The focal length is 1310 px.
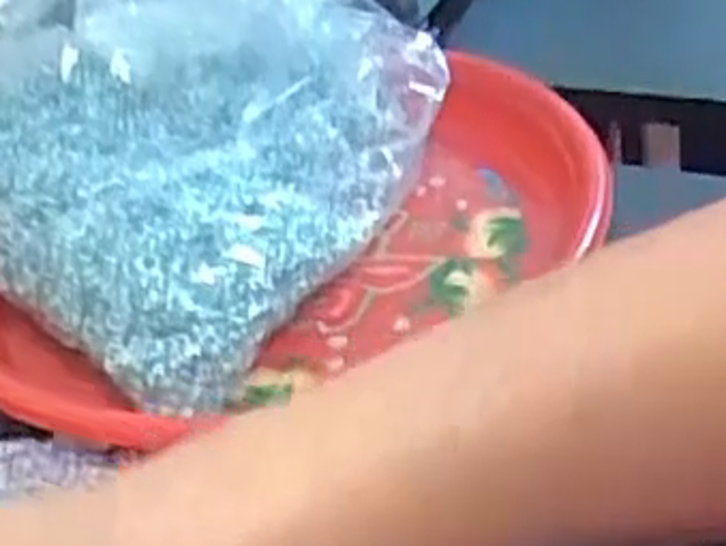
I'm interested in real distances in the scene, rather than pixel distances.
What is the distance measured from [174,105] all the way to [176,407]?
0.142 metres

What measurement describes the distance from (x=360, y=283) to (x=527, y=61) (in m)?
0.477

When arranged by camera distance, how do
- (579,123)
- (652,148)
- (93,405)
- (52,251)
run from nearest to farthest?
(93,405) < (52,251) < (579,123) < (652,148)

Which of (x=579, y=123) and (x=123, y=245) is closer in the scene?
(x=123, y=245)

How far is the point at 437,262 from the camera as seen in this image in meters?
0.481

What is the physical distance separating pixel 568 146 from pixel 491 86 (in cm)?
4.0

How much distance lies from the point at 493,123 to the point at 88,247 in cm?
16.5

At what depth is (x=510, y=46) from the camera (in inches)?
35.12

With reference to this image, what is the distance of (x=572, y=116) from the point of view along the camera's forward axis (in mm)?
498

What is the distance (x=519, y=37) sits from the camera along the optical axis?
880 mm

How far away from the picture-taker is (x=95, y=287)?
0.437 meters

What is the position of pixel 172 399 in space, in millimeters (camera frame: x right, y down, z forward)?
(-60, 40, 422)

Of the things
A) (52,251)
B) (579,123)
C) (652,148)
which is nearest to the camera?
(52,251)

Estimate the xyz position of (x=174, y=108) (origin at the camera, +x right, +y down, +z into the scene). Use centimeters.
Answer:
(-7.3, -6.4, 51.4)

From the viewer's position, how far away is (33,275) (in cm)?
45.5

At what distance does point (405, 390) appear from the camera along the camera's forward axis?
0.904ft

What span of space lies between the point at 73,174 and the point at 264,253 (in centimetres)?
8.0

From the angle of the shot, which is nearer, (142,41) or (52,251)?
(52,251)

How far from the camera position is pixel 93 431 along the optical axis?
1.311ft

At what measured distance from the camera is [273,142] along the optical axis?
0.495 metres

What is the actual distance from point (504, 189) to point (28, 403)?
19.9 centimetres

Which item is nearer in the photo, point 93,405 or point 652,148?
point 93,405

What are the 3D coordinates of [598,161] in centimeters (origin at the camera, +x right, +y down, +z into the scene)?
(9.0, -4.3, 49.7)
